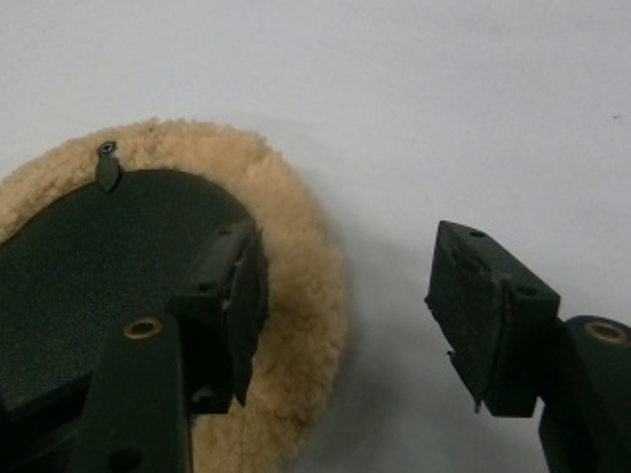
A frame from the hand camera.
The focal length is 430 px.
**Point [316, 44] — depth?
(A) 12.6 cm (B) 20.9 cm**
B

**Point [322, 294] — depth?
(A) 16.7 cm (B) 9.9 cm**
B

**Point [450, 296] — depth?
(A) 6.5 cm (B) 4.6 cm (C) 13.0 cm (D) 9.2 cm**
D

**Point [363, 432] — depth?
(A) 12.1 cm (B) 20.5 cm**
A

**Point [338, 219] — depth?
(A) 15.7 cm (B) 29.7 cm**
A

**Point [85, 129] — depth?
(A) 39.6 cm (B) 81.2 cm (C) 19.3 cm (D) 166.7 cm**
C

